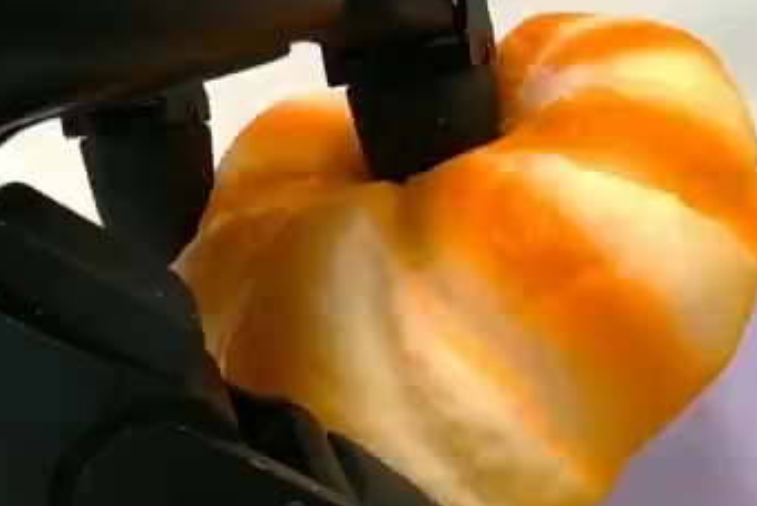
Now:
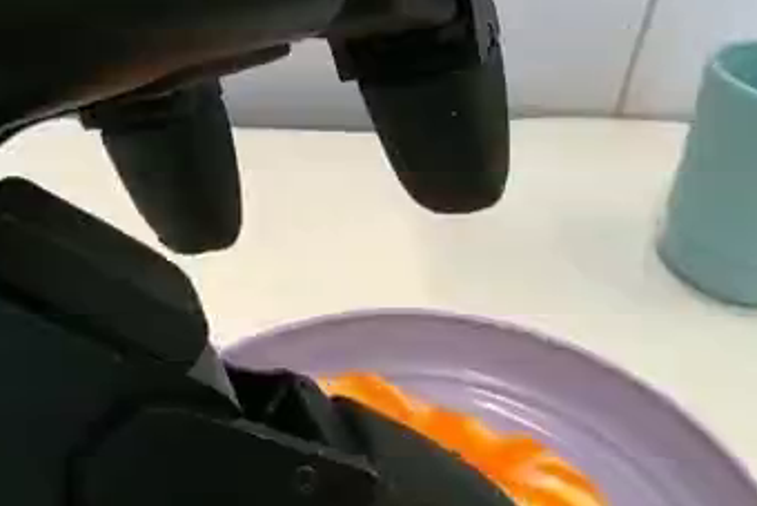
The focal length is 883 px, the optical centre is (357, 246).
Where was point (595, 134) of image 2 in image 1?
out of view
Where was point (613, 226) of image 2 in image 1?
[756, 21]
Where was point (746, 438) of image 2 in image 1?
out of view
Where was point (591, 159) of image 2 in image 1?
out of view
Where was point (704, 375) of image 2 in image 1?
out of view
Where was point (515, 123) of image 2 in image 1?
out of view
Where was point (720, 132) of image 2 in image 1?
out of view
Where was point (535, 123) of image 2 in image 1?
out of view
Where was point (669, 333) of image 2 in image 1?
out of view
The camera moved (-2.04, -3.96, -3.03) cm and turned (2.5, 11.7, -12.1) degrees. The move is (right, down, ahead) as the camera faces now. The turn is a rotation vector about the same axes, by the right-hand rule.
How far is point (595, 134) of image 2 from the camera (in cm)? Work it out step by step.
In image 1: out of view, so can't triangulate
Estimated depth ≈ 50.8 cm
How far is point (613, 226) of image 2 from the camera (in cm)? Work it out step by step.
In image 1: (756, 21)
Lens distortion: small
Without the rotation = (756, 21) rotated by (-2.5, -11.7, 12.1) degrees = (584, 139)
Shift in y = 139 − 226 = -87 px
Pixels from centre = 139 − 246 = -107 px
Depth = (focal length × move down − pixels from centre × move ahead) / shift = (883 × (-3.96) − (-107) × (-3.03)) / (-87) = (-3496.68 − 324.21) / (-87) = -3820.89 / (-87) = 43.9 cm
